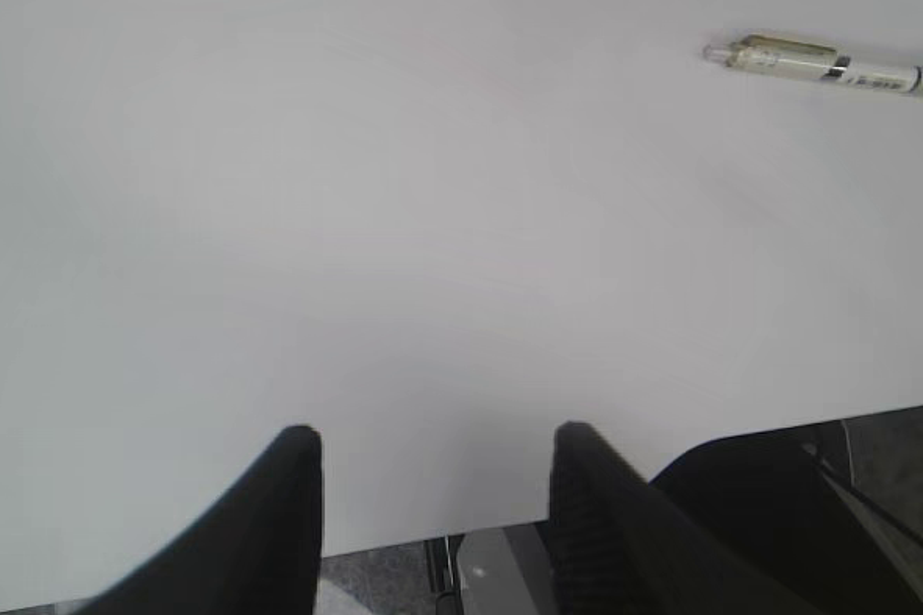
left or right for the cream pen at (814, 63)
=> right
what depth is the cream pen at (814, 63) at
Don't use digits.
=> thirty-four centimetres
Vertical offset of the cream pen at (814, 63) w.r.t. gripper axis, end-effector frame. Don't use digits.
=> up by four centimetres
